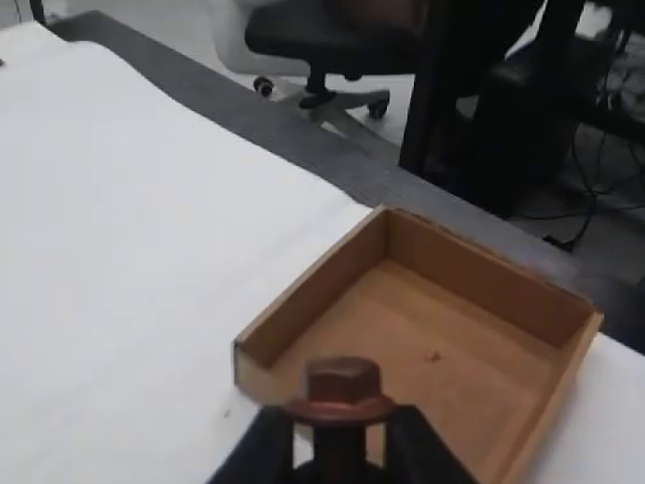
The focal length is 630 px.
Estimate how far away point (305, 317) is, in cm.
38.2
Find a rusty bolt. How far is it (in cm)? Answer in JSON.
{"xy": [342, 386], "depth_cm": 10.9}
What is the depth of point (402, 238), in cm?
42.9
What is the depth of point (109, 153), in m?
0.501
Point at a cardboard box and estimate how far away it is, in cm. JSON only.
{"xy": [479, 344], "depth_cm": 39.5}
